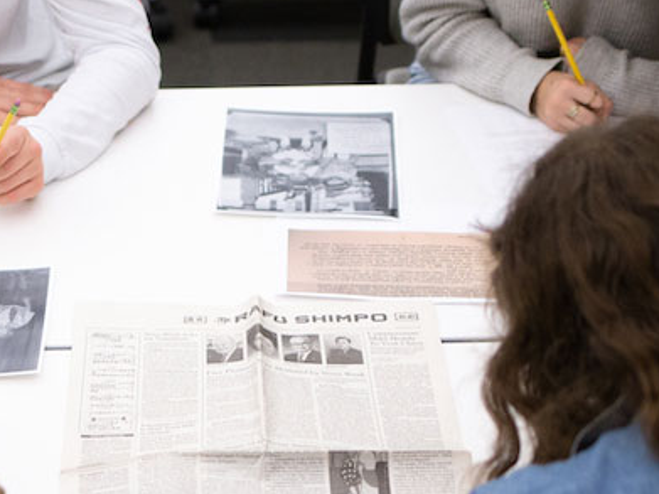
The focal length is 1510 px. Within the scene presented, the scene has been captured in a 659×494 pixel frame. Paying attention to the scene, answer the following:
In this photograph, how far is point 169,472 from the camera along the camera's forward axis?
129 cm

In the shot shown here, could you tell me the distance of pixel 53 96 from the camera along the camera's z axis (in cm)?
176

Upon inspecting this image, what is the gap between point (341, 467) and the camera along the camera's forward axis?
131 centimetres

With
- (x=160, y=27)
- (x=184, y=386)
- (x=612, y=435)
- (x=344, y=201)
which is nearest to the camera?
(x=612, y=435)

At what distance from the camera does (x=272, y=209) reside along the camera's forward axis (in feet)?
5.36

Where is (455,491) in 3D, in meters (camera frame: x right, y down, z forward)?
(0.10, 0.20, 1.29)

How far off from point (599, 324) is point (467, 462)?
406 mm

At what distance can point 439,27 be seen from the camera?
1934 mm

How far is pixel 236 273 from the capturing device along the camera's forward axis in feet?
5.04

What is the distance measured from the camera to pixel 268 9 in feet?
11.7

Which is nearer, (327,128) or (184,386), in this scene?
(184,386)

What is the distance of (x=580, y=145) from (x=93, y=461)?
528mm

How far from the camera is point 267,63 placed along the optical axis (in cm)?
333

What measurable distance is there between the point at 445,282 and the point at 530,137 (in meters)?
0.32

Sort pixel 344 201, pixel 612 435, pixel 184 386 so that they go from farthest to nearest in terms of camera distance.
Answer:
pixel 344 201, pixel 184 386, pixel 612 435

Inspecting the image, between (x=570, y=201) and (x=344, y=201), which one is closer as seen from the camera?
(x=570, y=201)

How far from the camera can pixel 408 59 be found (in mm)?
3294

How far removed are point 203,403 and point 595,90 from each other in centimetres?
70

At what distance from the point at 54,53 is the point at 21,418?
78cm

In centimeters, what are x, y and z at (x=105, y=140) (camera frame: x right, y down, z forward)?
(-25, -12, 170)

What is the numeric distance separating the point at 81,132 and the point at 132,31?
212 mm

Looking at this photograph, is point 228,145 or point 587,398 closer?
point 587,398

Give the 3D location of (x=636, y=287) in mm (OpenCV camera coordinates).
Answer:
(185, 24, 951)
